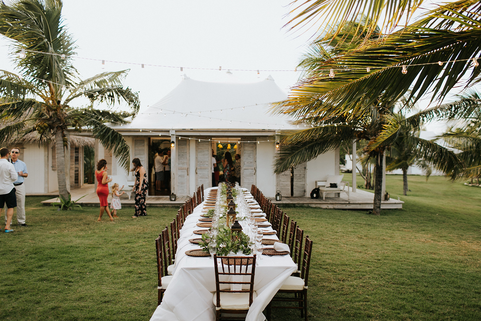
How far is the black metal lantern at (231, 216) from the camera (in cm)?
390.8
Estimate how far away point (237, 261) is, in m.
3.047
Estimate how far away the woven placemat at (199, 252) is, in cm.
328.3
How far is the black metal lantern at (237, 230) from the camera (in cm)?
328.9
